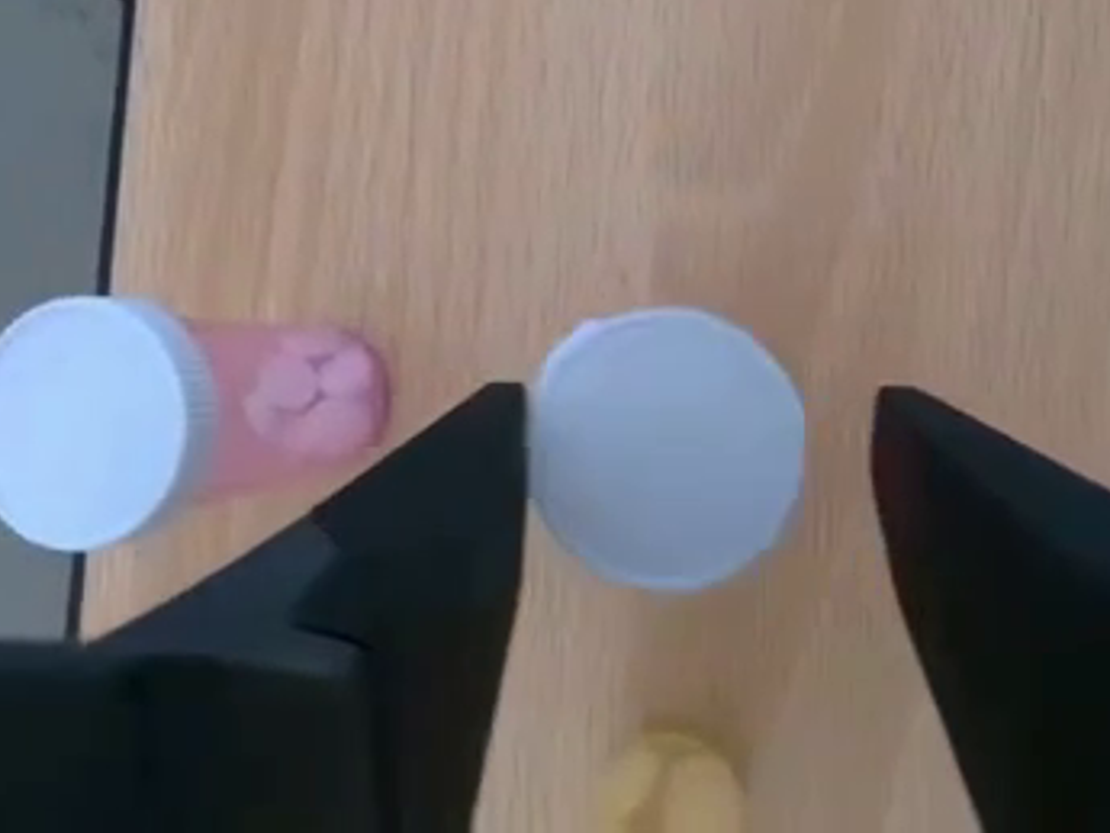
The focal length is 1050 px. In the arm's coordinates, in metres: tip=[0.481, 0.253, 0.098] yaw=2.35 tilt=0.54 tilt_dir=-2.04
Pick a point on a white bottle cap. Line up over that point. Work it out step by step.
White bottle cap: at (667, 448)
Going straight down, the gripper lands at: (703, 446)
Error right in the picture: about -0.003 m
Error up in the picture: about 0.000 m
Picture right, in the arm's axes = (cos(yaw), sin(yaw)) = (cos(2.35), sin(2.35)) = (-0.703, 0.711)
Picture up, in the arm's axes = (-sin(yaw), cos(yaw)) = (-0.711, -0.703)
Move = error right * picture right + error up * picture up = -0.003 * (-0.703, 0.711) + 0.000 * (-0.711, -0.703) = (0.002, -0.002) m
Goal = tip + move = (0.481, 0.253) + (0.002, -0.002) = (0.483, 0.251) m
Distance to move = sqrt(0.002^2 + (-0.002)^2) = 0.003 m
Lined up to begin with (within 0.02 m)? 0.003 < 0.02, so yes
